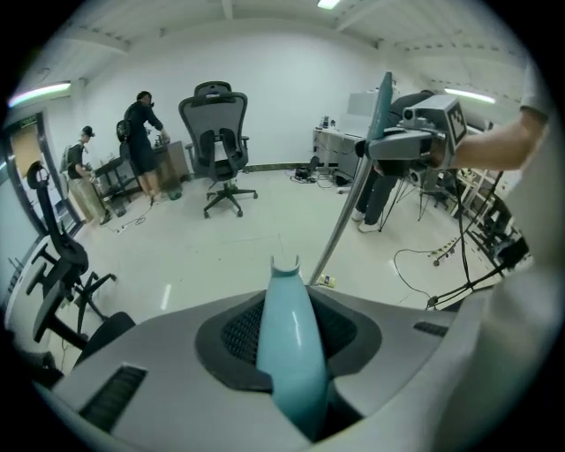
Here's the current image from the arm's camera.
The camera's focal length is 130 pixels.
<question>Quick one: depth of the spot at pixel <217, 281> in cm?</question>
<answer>80.3</answer>
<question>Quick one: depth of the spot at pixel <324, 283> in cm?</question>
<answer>81.2</answer>
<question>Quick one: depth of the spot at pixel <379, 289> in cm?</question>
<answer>76.5</answer>
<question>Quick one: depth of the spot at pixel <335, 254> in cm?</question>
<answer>100.4</answer>
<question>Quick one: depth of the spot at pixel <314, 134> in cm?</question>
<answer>215.9</answer>
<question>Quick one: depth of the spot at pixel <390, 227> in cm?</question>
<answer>125.9</answer>
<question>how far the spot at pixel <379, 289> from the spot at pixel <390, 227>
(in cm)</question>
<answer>83.0</answer>
